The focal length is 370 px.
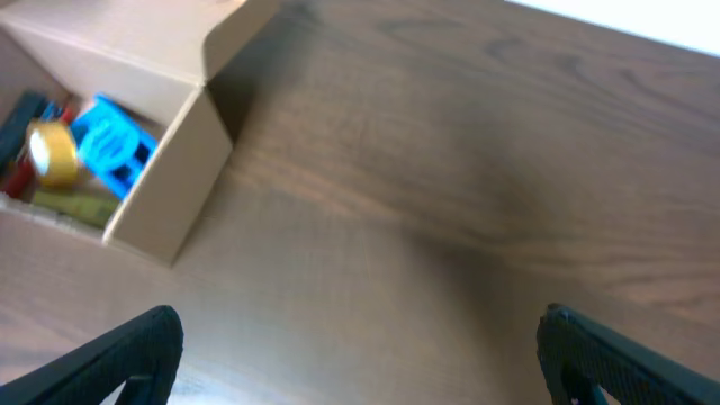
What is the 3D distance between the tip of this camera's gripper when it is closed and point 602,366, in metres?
0.05

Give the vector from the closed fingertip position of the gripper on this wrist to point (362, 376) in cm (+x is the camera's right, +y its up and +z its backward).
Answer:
(0.5, -11.3, -21.1)

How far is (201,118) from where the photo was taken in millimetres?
290

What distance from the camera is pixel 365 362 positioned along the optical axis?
31.0 cm

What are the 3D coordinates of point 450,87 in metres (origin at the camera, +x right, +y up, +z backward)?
(0.108, 0.130, -0.418)

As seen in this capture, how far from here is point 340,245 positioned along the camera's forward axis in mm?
345

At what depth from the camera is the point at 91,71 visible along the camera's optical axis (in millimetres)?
324

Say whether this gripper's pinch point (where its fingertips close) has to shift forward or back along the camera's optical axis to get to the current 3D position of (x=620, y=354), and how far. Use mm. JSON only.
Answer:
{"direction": "back", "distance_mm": 28}

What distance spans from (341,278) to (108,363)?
0.27m

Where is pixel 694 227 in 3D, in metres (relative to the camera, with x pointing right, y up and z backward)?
(0.349, -0.028, -0.373)

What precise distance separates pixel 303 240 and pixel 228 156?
4.59 inches

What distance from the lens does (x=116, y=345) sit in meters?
0.07

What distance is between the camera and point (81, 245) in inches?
12.96

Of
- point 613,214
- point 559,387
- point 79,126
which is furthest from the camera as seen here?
point 613,214

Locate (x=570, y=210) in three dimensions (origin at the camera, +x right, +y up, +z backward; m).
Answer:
(0.219, -0.010, -0.372)

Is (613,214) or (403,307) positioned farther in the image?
(613,214)

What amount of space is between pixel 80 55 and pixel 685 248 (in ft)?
1.95

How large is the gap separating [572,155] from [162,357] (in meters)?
0.43

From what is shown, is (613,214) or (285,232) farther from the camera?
(613,214)

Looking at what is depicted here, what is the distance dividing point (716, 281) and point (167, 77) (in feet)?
1.76

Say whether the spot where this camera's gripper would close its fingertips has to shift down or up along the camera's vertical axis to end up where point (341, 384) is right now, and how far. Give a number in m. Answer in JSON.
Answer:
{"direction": "down", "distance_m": 0.118}

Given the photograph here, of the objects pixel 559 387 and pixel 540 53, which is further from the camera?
pixel 540 53

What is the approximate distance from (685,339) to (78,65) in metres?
0.60

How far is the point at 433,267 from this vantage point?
1.124 feet

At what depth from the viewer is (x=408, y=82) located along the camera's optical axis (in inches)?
16.41

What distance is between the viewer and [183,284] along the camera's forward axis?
1.061 ft

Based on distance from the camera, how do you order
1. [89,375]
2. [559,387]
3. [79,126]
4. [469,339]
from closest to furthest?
[89,375] → [559,387] → [469,339] → [79,126]
